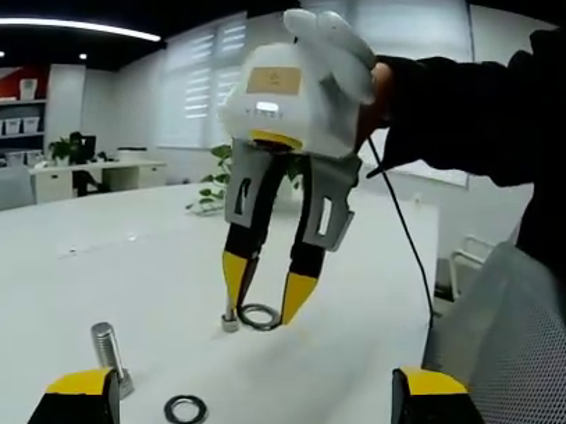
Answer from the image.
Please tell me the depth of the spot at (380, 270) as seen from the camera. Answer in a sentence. Along the camera's viewing axis, the spot at (380, 270) is 0.562 metres out.
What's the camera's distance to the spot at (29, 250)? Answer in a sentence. Looking through the camera, the spot at (29, 250) is about 0.421 metres away.
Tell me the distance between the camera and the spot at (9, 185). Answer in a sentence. From the lens, the spot at (9, 185) is about 0.742 metres away.
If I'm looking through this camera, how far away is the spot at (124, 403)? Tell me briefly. The spot at (124, 403) is at a depth of 0.174 metres.
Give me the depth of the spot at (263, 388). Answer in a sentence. The camera is separated from the spot at (263, 388) by 0.227 metres.
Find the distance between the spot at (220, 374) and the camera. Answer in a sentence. From where the picture was taken, the spot at (220, 374) is about 0.237 metres away.
